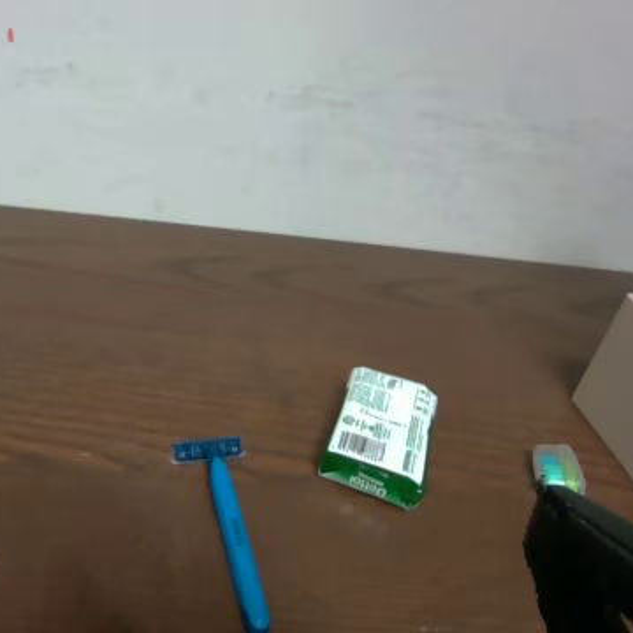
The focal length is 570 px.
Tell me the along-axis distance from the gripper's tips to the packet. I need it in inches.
7.7 in
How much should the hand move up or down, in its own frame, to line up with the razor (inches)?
5.6 in down
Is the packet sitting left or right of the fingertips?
right
